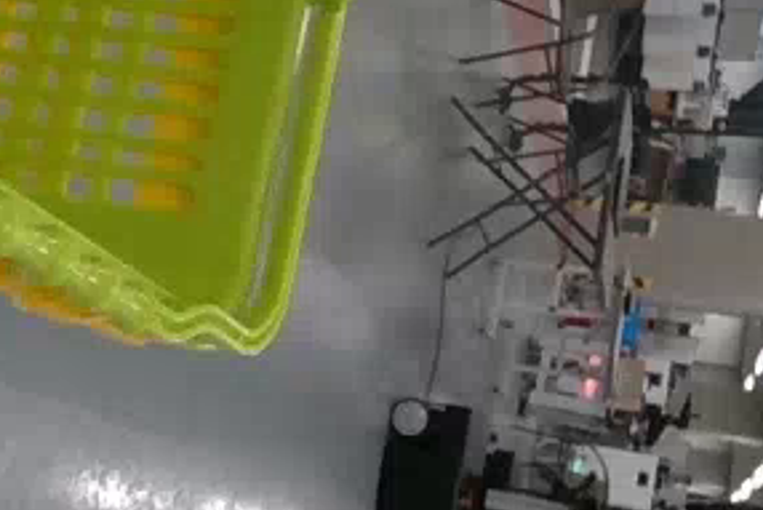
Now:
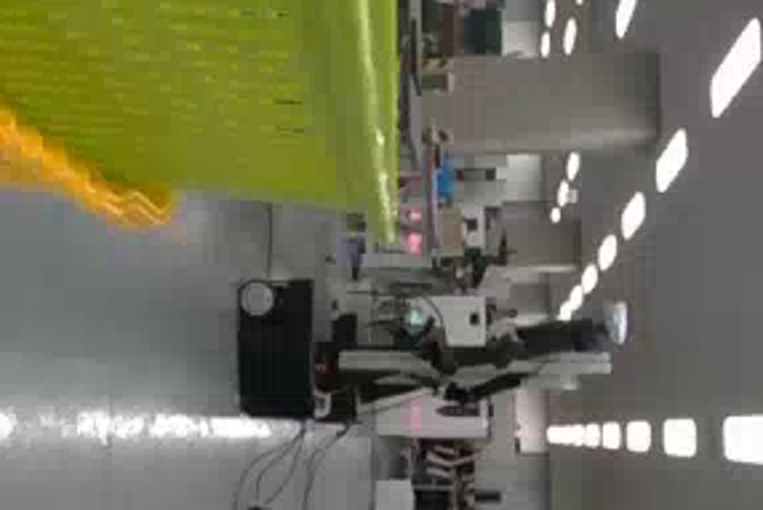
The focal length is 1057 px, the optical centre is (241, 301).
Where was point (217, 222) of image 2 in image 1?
[381, 332]
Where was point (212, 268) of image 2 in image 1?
[365, 378]
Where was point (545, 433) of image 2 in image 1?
out of view
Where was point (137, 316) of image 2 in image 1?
[278, 415]
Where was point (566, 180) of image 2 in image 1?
out of view
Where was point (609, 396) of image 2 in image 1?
out of view
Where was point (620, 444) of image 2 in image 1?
out of view
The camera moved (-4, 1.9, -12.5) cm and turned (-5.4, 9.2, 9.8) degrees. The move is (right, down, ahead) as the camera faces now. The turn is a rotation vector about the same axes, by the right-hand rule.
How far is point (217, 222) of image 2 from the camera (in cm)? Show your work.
Match in image 1: (381, 332)
Lens distortion: small
Without the rotation = (381, 332) rotated by (5.4, -9.2, -9.8) degrees = (206, 223)
Disparity in x = 206 - 217 = -11 px
Pixels from centre = 206 - 241 = -35 px
Depth = (focal length · move right - pixels from centre · move ahead) / disparity = (1057 · (-4) - (-35) · (-12.5)) / (-11) = (-4228 - 437.5) / (-11) = -4665.5 / (-11) = 424.1 cm
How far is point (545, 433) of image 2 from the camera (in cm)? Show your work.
Match in image 1: out of view, so can't triangulate
Depth ≈ 810.9 cm
